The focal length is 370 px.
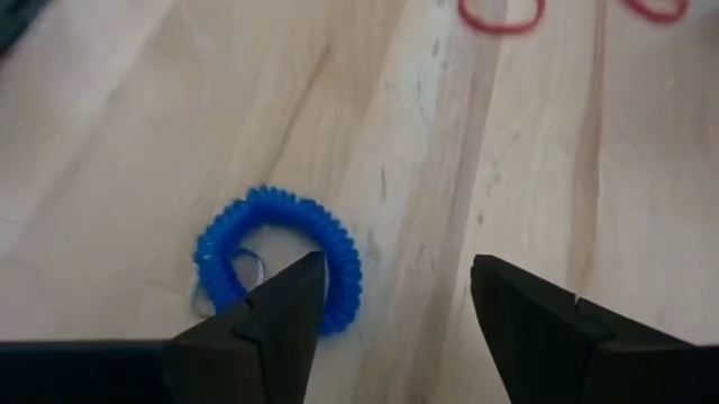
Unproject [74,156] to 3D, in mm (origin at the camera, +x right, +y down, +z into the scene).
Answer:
(-106, -18, 133)

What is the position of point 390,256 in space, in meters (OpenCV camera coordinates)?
(0.010, 0.018, 0.125)

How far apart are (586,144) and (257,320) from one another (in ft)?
0.493

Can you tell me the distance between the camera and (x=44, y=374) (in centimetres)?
3.4

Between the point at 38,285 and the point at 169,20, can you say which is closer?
the point at 38,285

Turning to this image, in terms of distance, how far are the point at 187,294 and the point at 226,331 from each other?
0.065 m

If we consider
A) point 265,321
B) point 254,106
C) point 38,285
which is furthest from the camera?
point 254,106

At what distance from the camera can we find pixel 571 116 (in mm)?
157

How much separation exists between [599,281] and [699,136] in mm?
90

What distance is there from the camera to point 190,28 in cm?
16.0

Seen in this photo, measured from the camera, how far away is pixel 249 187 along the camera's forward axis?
133 millimetres

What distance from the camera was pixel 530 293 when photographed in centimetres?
7.4

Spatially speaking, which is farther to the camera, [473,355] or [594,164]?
[594,164]

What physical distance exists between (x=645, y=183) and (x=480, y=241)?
0.255ft

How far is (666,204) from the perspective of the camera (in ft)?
0.468

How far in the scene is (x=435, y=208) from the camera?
13.4 centimetres

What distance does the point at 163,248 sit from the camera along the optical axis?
0.121m
